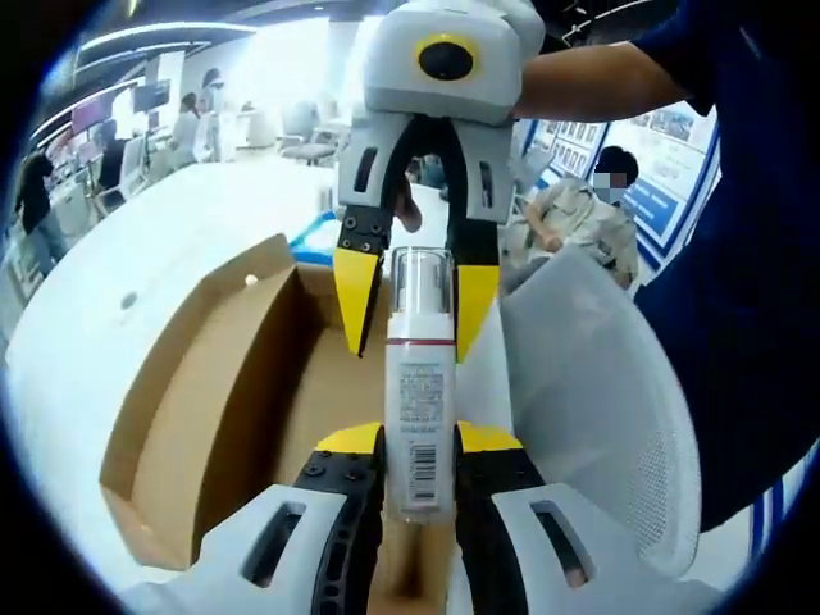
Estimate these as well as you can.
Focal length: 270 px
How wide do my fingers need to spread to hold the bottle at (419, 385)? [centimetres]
Just about 2.6 cm.

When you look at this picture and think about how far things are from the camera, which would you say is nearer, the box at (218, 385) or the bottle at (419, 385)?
the bottle

